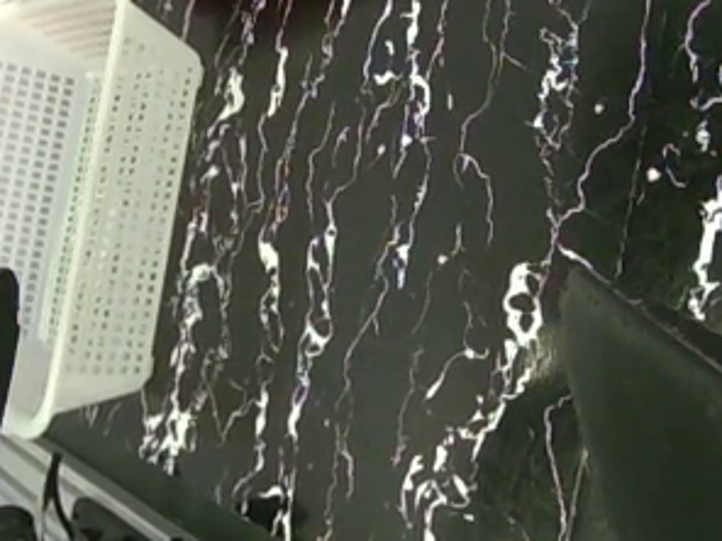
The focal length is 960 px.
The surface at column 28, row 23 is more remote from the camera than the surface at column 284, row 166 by 153 mm.
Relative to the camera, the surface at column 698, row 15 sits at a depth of 466 mm.
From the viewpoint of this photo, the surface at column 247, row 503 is 659 mm away.
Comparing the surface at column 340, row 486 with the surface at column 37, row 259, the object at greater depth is the surface at column 37, row 259.
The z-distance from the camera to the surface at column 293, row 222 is 661 mm.
